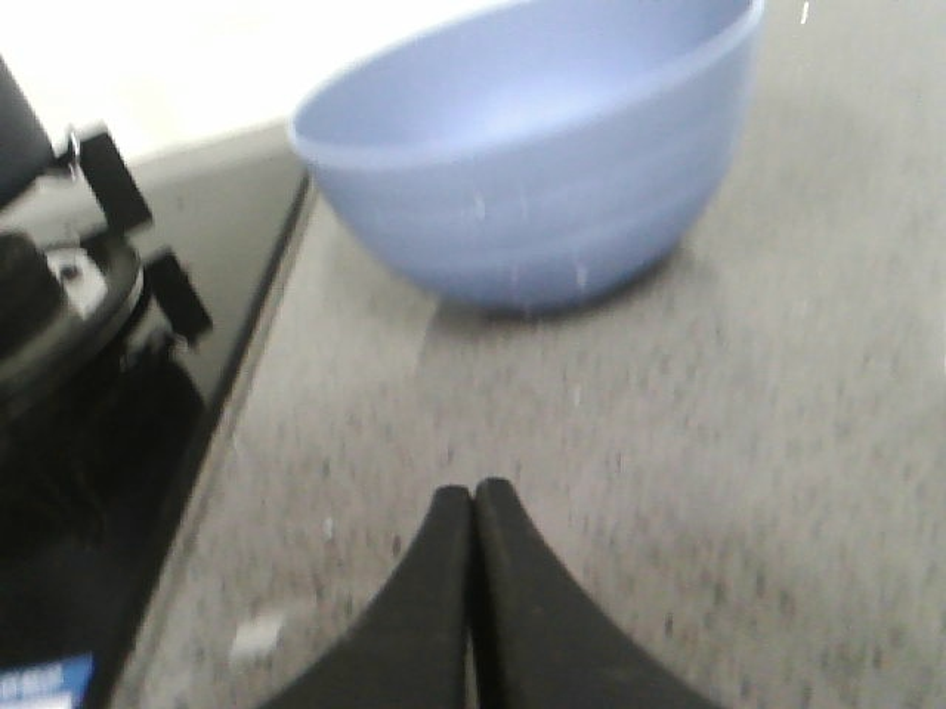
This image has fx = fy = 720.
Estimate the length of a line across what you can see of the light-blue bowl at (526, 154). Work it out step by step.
Real size ≈ 12.3 cm
Edge pixels: (299, 155), (732, 155)
Size in the image = 732 − 299 = 433 px
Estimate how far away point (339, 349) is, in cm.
26.1
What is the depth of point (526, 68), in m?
0.299
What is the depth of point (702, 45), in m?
0.243
